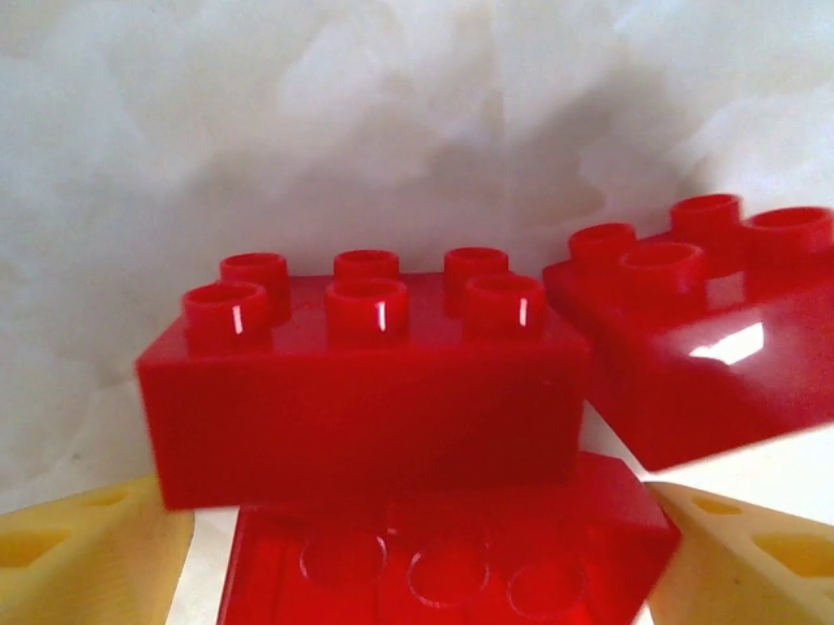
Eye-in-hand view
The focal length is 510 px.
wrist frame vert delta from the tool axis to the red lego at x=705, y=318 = up by 4.8 centimeters
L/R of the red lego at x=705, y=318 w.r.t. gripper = right
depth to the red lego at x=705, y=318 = 5.5 centimeters
